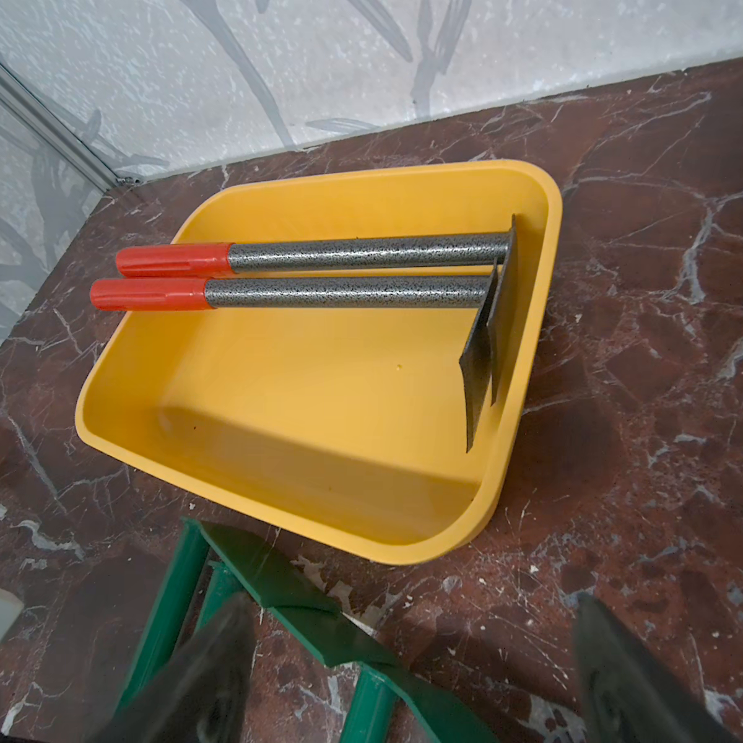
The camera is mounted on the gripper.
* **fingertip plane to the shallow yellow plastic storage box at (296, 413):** 23cm
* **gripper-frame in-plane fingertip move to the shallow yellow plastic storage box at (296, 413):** Left 9cm, then down 9cm
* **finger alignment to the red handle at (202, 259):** Left 17cm, then up 1cm
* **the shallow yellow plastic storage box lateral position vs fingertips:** Left 9cm
